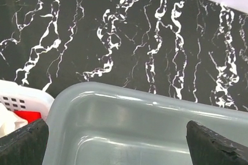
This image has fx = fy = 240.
forward end effector travel left to the bin located at (158, 107): 10 cm
the bin located at (158, 107) left-right relation to gripper: right
